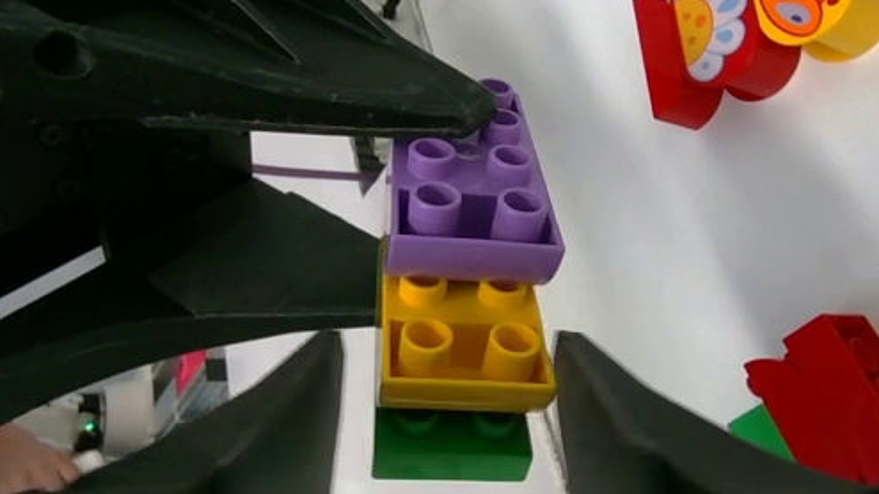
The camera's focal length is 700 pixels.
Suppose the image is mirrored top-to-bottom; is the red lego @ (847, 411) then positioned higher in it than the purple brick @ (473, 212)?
yes
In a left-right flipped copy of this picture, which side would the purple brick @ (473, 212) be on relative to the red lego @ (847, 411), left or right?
right
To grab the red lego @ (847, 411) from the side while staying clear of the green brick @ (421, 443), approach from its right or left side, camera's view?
right
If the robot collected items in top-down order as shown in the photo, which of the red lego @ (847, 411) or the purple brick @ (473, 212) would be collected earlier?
the purple brick
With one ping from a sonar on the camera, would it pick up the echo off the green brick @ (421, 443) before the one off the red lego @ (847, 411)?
yes
